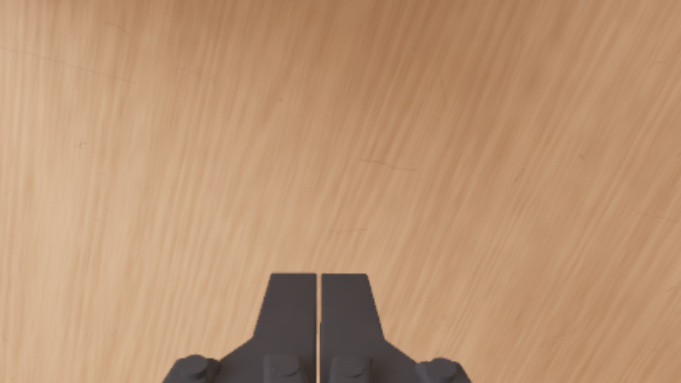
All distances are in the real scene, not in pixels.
(1) I'd like to know the distance between the point at x=45, y=131 and the point at x=559, y=218. Reply in plain English.
Solution: It's about 149 millimeters.
(2) Depth reading at the point at x=434, y=262? Reply in plain English.
Solution: The depth is 209 millimeters.
(3) Measure the point at x=28, y=27 to the point at x=111, y=310, straight line. Reply in plain English.
Solution: approx 93 millimeters
(4) In this picture, how far from the camera is the point at x=559, y=218? Reply in plain English.
Solution: Close to 202 millimeters.
